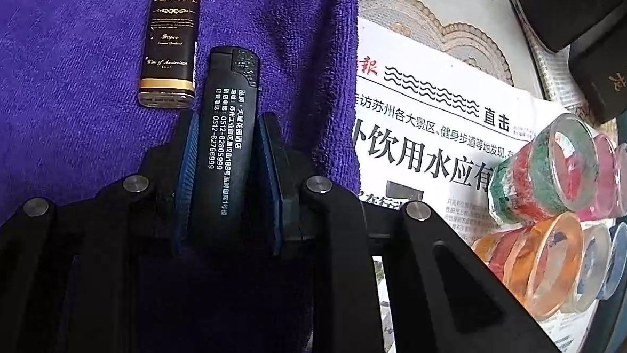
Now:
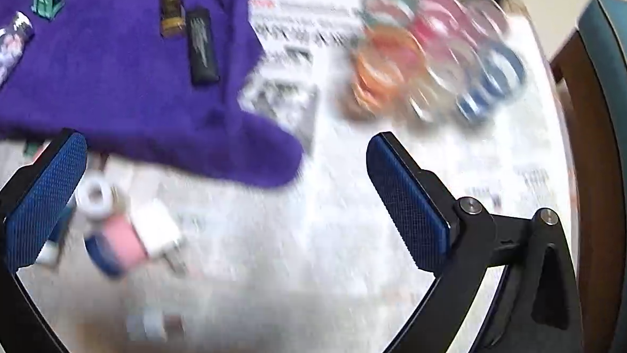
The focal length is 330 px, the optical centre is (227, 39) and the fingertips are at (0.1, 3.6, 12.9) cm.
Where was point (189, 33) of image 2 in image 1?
[203, 112]
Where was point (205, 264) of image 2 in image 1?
out of view
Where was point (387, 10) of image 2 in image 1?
[569, 174]
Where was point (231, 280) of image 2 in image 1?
out of view
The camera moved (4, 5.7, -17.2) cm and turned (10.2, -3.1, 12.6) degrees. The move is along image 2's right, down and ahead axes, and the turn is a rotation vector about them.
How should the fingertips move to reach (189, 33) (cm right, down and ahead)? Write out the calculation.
Same point in image 1: (203, 112)
Lens distortion: small
With the camera's turn undone = (203, 112) rotated by (-10.2, 3.1, -12.6) degrees = (244, 178)
Shift in y = 178 - 33 = 145 px
Pixels from centre = 178 - 39 = 139 px
Depth = (focal length × move down - pixels from centre × move ahead) / shift = (330 × 5.7 - 139 × (-17.2)) / 145 = (1881 - (-2390.8)) / 145 = 4271.8 / 145 = 29.5 cm
Right of the camera = (x - centre x) × depth / focal length = (189 - 227) × 29.5 / 330 = -3.4 cm
Down from the camera = (y - centre y) × depth / focal length = (33 - 39) × 29.5 / 330 = -0.5 cm
Offset = (right, down, depth) - fingertips = (-3.4, -0.5, 29.5) - (0.1, 3.6, 12.9) = (-3.5, -4.1, 16.6) cm
Between the fingers? no
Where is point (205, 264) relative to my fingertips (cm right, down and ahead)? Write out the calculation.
Same point in image 1: out of view, so can't triangulate
Depth by eye ≈ 17.6 cm
Right of the camera ≈ -1.4 cm
Down from the camera ≈ 14.5 cm
Offset = (right, down, depth) - fingertips = (-1.4, 14.5, 17.6) - (0.1, 3.6, 12.9) = (-1.5, 10.9, 4.7) cm
Between the fingers? no
